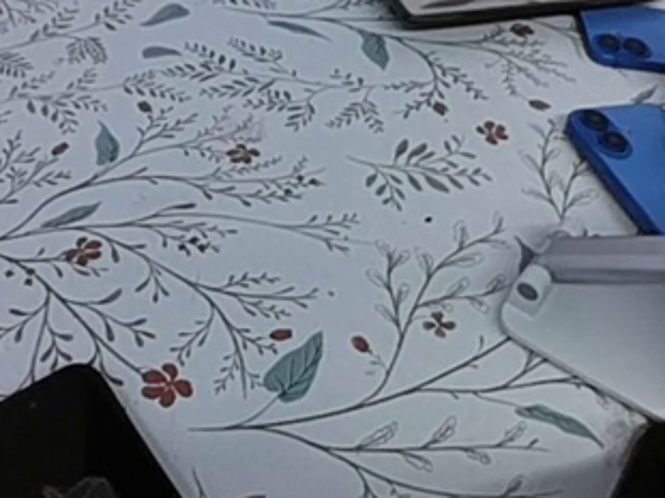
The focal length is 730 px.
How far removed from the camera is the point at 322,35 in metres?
0.42

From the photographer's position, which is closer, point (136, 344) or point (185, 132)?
point (136, 344)

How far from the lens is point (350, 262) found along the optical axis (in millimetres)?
310

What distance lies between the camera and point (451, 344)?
0.29 m

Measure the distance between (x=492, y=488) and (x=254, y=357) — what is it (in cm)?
10.1

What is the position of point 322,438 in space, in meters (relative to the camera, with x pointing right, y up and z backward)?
(-0.004, -0.068, -0.259)

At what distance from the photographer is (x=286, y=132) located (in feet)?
1.18

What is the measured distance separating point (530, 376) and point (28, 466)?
0.620ft

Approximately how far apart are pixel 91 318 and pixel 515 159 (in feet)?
0.70

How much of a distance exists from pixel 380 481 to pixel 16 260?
17.9cm

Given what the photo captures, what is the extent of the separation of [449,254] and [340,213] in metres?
0.05

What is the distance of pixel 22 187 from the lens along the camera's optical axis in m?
0.33

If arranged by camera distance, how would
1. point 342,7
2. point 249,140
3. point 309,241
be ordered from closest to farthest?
point 309,241, point 249,140, point 342,7

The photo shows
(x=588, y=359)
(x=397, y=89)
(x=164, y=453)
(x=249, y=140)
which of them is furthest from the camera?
(x=397, y=89)

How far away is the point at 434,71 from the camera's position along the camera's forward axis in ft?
1.31

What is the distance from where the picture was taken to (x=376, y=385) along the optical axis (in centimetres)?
27.4

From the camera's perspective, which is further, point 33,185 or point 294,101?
point 294,101

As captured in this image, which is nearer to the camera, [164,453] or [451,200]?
[164,453]

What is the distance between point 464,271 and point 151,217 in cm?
14.0

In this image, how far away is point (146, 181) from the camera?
0.34 metres

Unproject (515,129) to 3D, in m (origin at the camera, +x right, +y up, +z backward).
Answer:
(0.096, 0.062, -0.370)

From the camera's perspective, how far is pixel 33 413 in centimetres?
24.7

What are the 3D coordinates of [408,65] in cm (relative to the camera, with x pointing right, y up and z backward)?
(4.2, 10.3, -40.1)
